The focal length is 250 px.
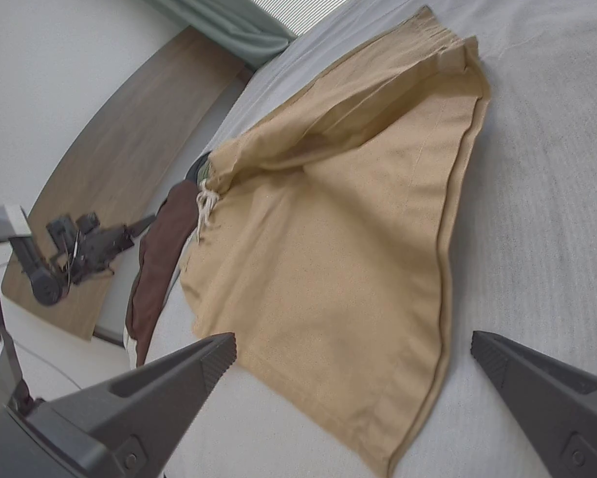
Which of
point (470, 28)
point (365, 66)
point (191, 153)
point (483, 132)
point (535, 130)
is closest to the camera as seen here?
point (535, 130)

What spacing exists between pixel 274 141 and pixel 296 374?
7.41 inches

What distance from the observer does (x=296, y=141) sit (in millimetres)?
205

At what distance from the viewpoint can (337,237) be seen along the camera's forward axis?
6.53 inches

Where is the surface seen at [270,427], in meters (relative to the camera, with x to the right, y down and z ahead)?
(-0.022, 0.120, 0.144)

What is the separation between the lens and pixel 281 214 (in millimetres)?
232

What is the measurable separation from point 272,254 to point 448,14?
31.7cm

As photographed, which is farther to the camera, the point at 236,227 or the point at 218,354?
the point at 236,227

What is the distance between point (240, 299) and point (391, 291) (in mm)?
145

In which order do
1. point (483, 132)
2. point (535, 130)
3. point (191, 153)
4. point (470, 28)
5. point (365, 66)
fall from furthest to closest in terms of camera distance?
point (191, 153) > point (365, 66) > point (470, 28) > point (483, 132) > point (535, 130)

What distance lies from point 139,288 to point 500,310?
0.634 m

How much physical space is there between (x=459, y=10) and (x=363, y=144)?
0.217 metres

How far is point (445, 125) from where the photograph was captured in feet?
0.342

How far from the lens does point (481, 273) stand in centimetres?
8.6

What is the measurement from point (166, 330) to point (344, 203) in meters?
0.396

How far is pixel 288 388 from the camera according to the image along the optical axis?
0.148 metres

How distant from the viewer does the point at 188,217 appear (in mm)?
522

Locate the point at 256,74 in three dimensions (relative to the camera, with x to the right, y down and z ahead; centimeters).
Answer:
(-24.1, -80.5, 111.6)

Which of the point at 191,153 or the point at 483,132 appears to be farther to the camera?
the point at 191,153

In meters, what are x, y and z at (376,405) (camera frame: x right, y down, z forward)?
(0.031, 0.076, 0.100)

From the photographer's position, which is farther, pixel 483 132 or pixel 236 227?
pixel 236 227

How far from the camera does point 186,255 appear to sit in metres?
0.438

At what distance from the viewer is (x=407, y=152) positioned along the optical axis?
114 millimetres
